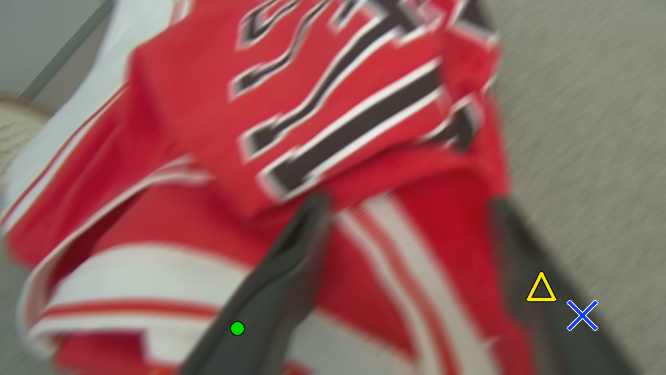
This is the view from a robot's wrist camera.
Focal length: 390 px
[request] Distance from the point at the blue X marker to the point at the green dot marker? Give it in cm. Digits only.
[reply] 6.4
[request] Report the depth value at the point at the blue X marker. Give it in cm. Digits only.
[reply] 6.5
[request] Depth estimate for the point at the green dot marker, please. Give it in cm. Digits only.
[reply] 7.3
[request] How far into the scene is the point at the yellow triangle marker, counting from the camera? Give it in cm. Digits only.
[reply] 7.4
